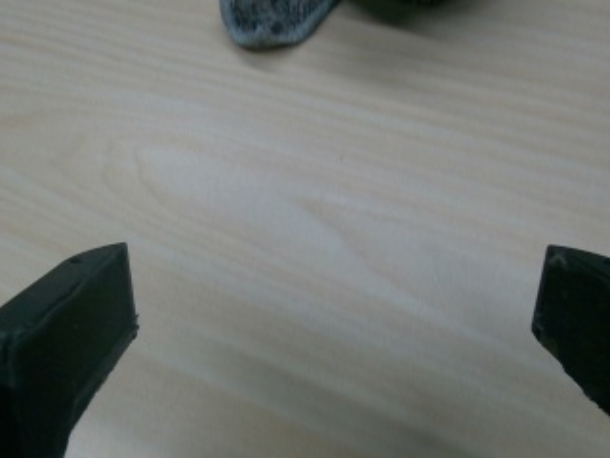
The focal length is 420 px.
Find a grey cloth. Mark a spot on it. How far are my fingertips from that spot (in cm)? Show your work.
Where the fingertips would meet: pixel (327, 252), depth ≈ 11.2 cm
Grey cloth: pixel (273, 21), depth ≈ 18.0 cm
Forward = object depth - fingertip depth = 18.0 - 11.2 = 6.8 cm
Right of the fingertips ≈ -1.8 cm
Down from the fingertips ≈ -9.7 cm
Distance = √(forward² + right² + down²) = √(6.8² + (-1.8)² + (-9.7)²) = 12.0 cm
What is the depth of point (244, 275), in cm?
14.4
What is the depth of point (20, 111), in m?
0.181
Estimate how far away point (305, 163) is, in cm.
16.3
